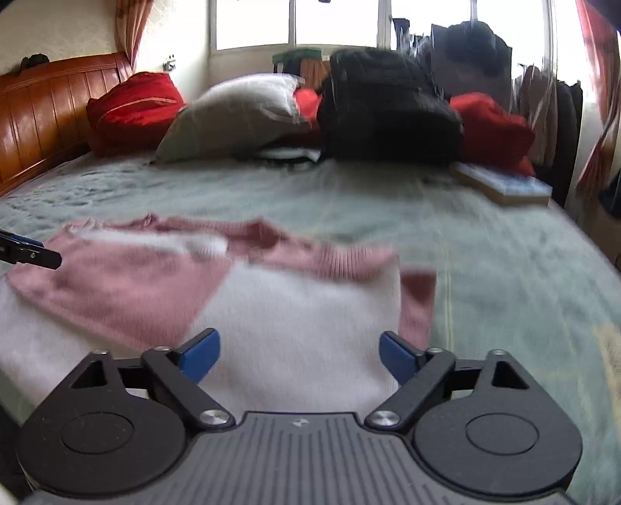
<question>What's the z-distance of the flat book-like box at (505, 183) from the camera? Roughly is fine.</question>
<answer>around 21 inches</answer>
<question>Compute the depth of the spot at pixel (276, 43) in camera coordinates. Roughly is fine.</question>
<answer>around 78 inches</answer>
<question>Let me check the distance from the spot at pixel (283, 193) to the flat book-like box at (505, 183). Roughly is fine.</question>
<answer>around 20 inches</answer>
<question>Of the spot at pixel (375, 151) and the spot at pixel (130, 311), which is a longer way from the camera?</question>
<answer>the spot at pixel (375, 151)</answer>
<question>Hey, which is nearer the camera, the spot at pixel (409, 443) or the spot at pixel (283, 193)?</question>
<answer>the spot at pixel (409, 443)</answer>
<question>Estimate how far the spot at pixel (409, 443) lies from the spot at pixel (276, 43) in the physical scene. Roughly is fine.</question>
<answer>around 110 inches</answer>
